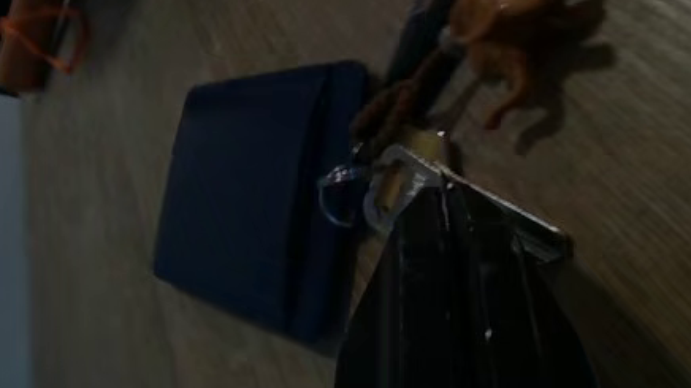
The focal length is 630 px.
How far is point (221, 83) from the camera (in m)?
0.228
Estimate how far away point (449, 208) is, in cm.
9.4
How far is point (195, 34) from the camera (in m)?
0.288
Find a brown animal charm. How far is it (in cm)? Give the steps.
Position in the image: (511, 7)
Edge pixels: (450, 13), (576, 28)
Apparent size = sqrt((576 - 450)^2 + (28 - 13)^2) = 127 px
True size ≈ 2.4 cm
Distance from the camera = focal length * true size / apparent size = 630 * 2.4 / 127 = 11.9 cm
